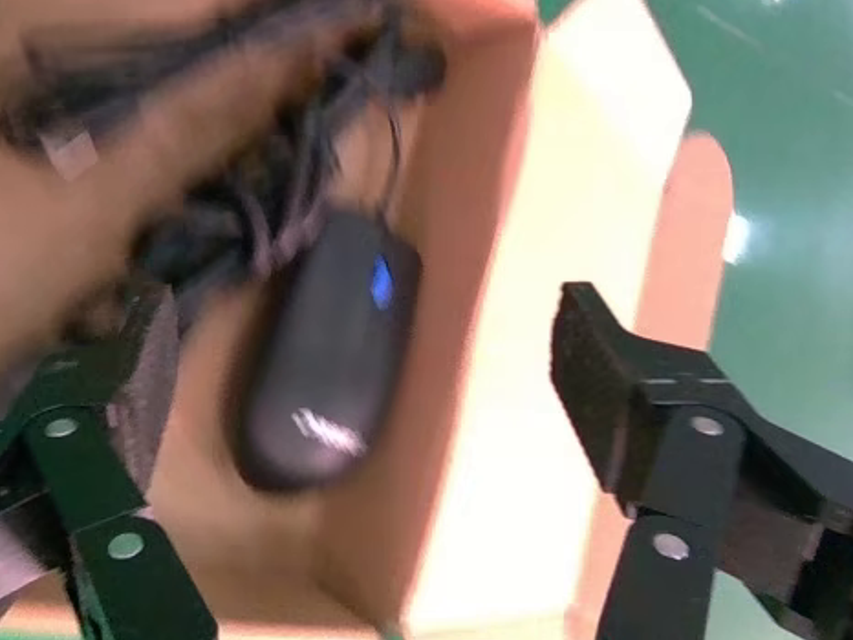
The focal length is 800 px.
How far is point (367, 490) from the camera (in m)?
0.31
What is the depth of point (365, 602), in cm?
29.5
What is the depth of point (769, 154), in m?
0.54
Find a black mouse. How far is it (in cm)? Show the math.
Position in the image: (328, 346)
Endpoints: (280, 492), (382, 220)
Size in pixels = √((382 − 280)² + (492 − 220)²) = 290 px
Real size ≈ 10.9 cm
Distance = focal length × real size / size in pixels = 800 × 10.9 / 290 = 30.1 cm
